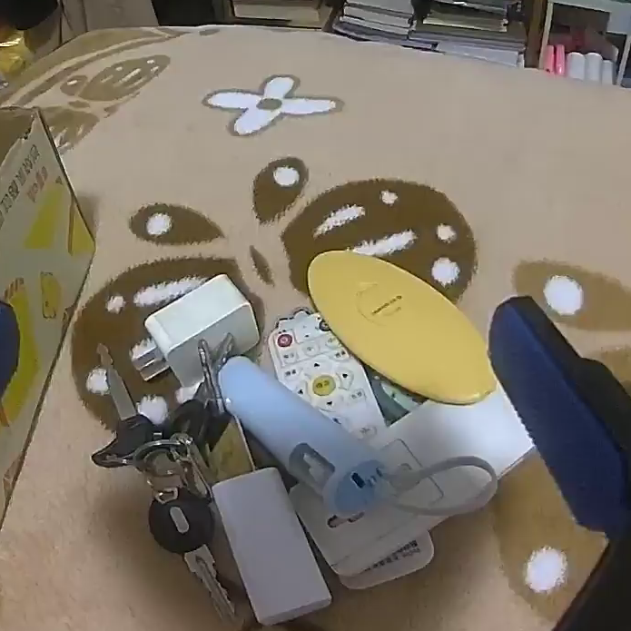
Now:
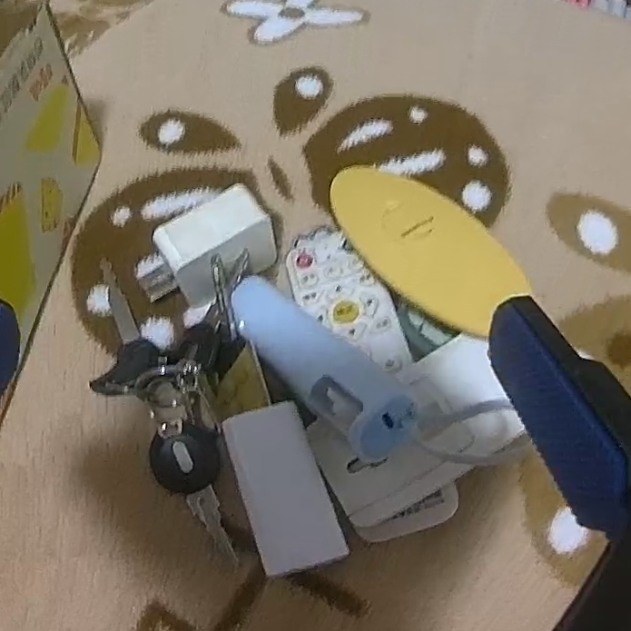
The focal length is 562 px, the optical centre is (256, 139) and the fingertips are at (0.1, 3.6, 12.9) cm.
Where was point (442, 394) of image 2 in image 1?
[412, 454]
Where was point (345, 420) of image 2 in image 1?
[320, 482]
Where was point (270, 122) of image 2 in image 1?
[250, 211]
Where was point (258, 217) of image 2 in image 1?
[240, 303]
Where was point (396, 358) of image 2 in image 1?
[370, 425]
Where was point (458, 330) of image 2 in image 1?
[425, 396]
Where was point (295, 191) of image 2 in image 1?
[275, 276]
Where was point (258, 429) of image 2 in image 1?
[243, 492]
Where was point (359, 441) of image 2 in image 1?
[333, 501]
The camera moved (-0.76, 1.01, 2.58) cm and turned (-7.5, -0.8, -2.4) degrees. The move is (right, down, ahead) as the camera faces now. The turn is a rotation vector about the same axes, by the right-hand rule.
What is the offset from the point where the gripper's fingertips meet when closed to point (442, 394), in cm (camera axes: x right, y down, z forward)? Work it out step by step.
Match in image 1: (412, 454)
Lens distortion: noticeable, but triangulation still works here
With the camera's turn undone = (412, 454) rotated by (7.5, 0.8, 2.4) degrees = (400, 370)
Shift in x = 400 − 442 = -42 px
Pixels from centre = 400 − 256 = 144 px
Depth = (focal length × move right − pixels from centre × move ahead) ÷ shift = (562 × (-0.76) − 144 × 2.58) ÷ (-42) = (-427.12 − 371.52) ÷ (-42) = -798.64 ÷ (-42) = 19.0 cm
Right of the camera ≈ 7.1 cm
Down from the camera ≈ 9.7 cm
From the fingertips = (right, down, depth) − fingertips = (7.1, 9.7, 19.0) − (0.1, 3.6, 12.9) = (7.0, 6.1, 6.1) cm
Would the fingertips close on that exact spot? no
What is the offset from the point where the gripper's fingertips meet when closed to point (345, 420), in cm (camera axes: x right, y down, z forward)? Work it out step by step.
Match in image 1: (320, 482)
Lens distortion: noticeable, but triangulation still works here
With the camera's turn undone = (320, 482) rotated by (7.5, 0.8, 2.4) degrees = (311, 391)
Shift in x = 311 − 345 = -34 px
Pixels from centre = 311 − 256 = 55 px
Depth = (focal length × move right − pixels from centre × move ahead) ÷ shift = (562 × (-0.76) − 55 × 2.58) ÷ (-34) = (-427.12 − 141.9) ÷ (-34) = -569.02 ÷ (-34) = 16.7 cm
Right of the camera ≈ 2.9 cm
Down from the camera ≈ 9.3 cm
From the fingertips = (right, down, depth) − fingertips = (2.9, 9.3, 16.7) − (0.1, 3.6, 12.9) = (2.8, 5.7, 3.8) cm
Would the fingertips close on that exact spot? no
